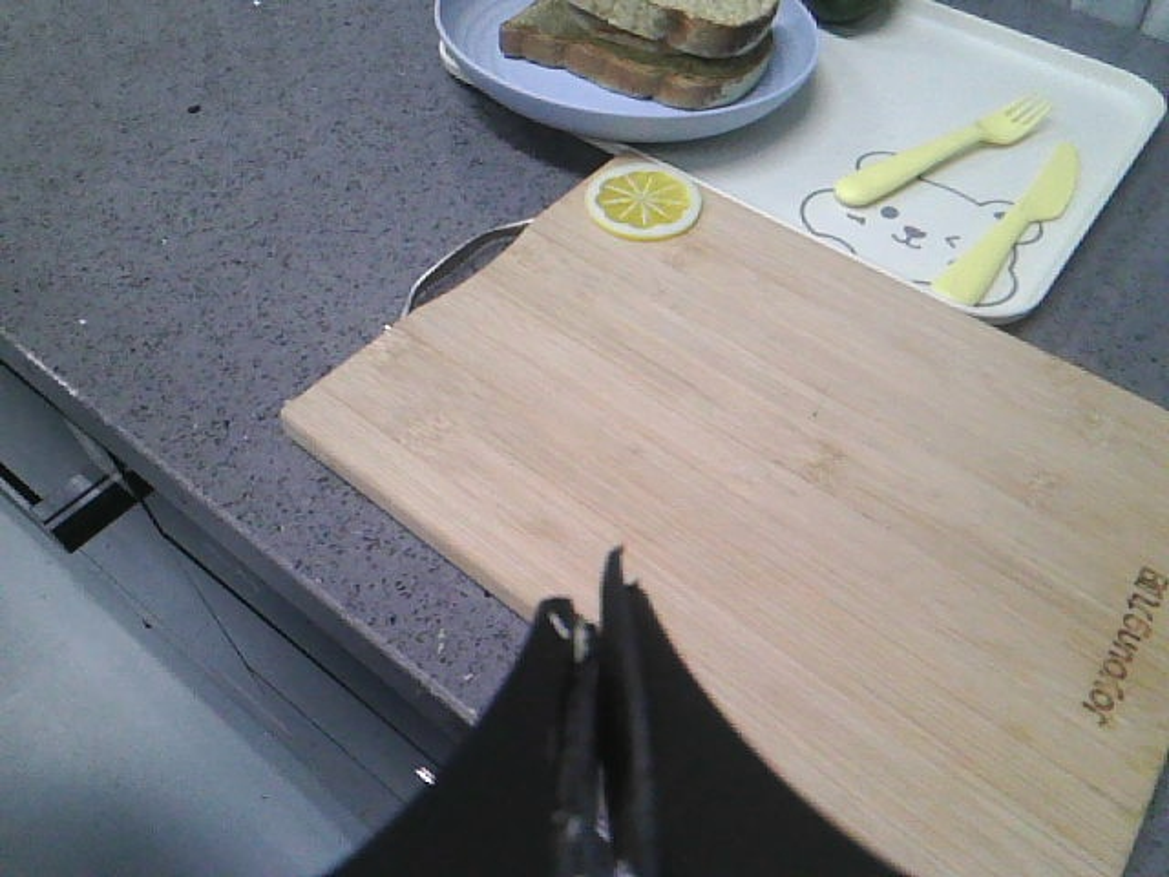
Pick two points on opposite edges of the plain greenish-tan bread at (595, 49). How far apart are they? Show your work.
True span: about 15.2 cm
Opposite edges: (499, 35), (761, 75)
Span in the image = sqrt((761 - 499)^2 + (75 - 35)^2) = 265 px
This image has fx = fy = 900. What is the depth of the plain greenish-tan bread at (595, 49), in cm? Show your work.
Distance from the camera = focal length * true span / span in the image = 900 * 15.2 / 265 = 51.6 cm
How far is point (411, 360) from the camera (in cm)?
38.2
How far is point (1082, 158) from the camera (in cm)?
51.7
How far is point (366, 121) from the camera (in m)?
0.52
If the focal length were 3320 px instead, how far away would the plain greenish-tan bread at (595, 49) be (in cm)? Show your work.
Distance from the camera = focal length * true span / span in the image = 3320 * 15.2 / 265 = 190.4 cm
